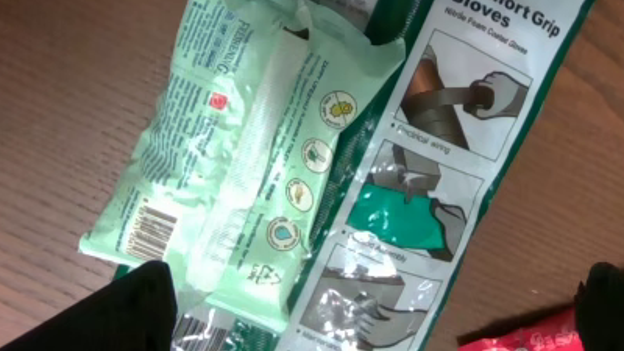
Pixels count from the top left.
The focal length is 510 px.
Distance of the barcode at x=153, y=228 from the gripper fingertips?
118 millimetres
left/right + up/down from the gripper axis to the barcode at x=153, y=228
left 79 millimetres and down 46 millimetres
